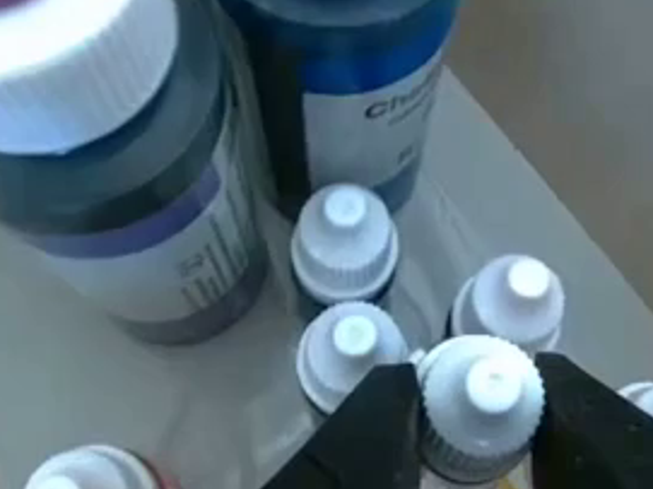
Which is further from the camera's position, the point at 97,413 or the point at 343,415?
the point at 97,413

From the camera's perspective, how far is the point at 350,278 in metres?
0.12

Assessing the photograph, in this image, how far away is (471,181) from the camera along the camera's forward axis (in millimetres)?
166

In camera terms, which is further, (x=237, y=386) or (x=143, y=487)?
(x=237, y=386)

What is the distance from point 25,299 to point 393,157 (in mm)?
79

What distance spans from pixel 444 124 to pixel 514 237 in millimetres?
30

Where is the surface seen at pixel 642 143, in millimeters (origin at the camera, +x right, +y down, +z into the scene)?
(56, -18, 134)

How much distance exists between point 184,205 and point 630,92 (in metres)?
0.08

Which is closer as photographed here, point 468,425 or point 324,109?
point 468,425

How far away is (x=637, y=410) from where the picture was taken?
0.272ft

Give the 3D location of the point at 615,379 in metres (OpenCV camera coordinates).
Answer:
(0.058, 0.027, 0.151)

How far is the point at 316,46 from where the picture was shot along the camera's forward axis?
0.10 meters

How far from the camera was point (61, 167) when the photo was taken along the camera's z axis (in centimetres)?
8.4

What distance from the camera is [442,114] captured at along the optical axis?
17.1 centimetres

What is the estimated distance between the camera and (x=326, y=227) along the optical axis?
12.2cm

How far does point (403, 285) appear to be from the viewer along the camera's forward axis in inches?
6.26

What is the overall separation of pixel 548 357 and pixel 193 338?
0.07 meters

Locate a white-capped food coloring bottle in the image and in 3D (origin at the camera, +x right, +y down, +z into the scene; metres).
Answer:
(480,401), at (0.017, 0.017, 0.085)
